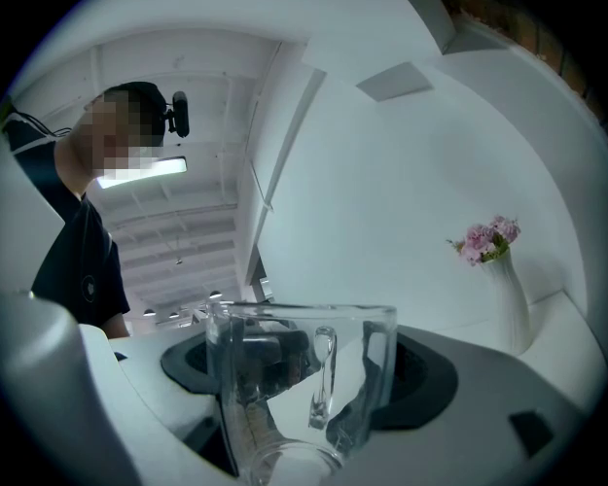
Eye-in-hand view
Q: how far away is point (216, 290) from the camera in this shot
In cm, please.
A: The distance from the camera to point (216, 290) is 582.1 cm.
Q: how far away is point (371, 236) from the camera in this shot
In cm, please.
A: The distance from the camera to point (371, 236) is 62.6 cm.
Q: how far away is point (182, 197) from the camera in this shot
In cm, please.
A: The distance from the camera to point (182, 197) is 227.3 cm.
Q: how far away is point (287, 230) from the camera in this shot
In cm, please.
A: The distance from the camera to point (287, 230) is 133.7 cm.
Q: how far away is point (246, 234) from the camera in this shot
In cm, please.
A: The distance from the camera to point (246, 234) is 263.5 cm.
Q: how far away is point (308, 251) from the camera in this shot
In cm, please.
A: The distance from the camera to point (308, 251) is 108.4 cm.
